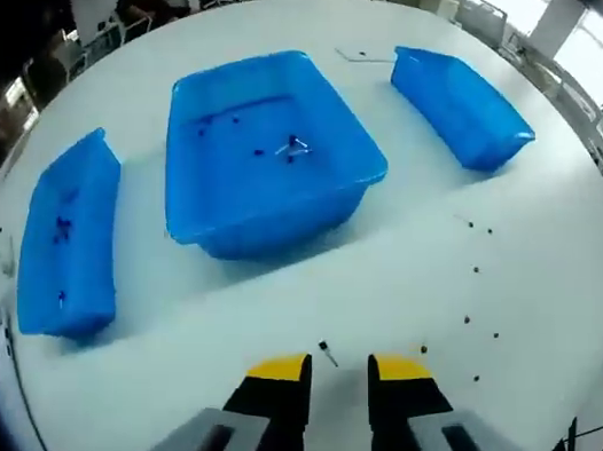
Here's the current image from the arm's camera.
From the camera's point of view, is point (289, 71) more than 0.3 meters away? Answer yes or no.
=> No.
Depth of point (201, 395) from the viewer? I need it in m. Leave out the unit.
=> 0.117
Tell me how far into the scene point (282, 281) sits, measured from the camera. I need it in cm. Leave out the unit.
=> 14.9
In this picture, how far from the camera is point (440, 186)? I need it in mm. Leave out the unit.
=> 181
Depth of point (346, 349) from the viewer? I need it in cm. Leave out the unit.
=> 13.0
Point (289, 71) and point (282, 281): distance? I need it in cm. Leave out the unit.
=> 17.7
